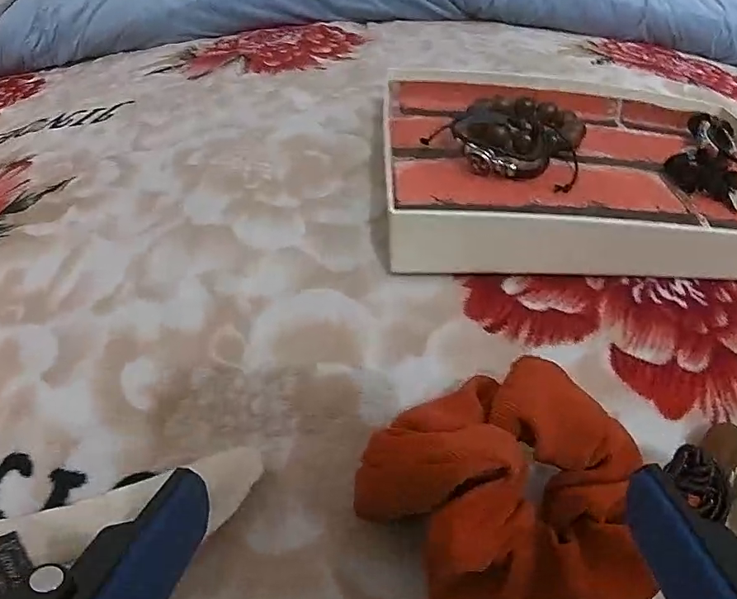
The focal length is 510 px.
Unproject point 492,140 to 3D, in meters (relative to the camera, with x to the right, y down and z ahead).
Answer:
(0.086, -0.114, 0.343)

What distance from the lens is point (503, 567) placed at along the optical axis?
0.121 meters

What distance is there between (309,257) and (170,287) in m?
0.074

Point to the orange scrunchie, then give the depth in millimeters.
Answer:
[502,502], 124 millimeters

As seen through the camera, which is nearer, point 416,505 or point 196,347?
point 416,505

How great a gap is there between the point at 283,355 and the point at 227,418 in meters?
0.037

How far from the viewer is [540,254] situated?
0.232m

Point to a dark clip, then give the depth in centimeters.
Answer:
(704, 172), 30.1 centimeters

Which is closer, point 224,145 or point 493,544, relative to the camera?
point 493,544

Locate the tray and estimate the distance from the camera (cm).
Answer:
[613,254], 22.9 cm

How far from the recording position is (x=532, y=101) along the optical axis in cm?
38.5

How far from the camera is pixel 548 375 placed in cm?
15.5

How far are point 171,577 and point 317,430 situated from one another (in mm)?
99

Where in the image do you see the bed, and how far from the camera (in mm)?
[101, 267], 263 mm

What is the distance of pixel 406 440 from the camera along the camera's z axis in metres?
0.138

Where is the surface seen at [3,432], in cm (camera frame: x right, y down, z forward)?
(-16.4, 5.5, 17.9)

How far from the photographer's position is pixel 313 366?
206 millimetres

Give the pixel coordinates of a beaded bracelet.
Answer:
(510, 135)

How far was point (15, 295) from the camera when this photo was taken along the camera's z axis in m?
0.250

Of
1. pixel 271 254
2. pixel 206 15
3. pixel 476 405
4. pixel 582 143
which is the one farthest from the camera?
pixel 206 15

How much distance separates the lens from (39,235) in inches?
11.69

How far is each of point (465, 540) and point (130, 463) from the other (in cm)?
12.7
